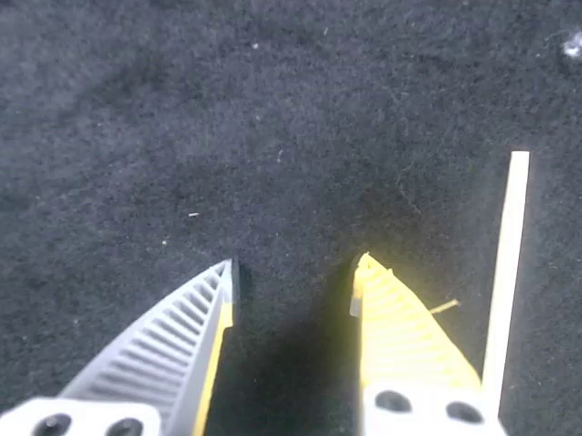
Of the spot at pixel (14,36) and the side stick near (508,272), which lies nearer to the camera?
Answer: spot at pixel (14,36)
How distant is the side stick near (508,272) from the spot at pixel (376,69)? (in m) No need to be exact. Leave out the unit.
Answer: 0.10
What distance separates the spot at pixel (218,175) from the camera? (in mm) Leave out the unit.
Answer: 153
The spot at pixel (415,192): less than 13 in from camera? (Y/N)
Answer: Y.
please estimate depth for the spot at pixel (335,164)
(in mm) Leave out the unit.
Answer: 158
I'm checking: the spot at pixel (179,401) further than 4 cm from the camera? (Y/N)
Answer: Y.
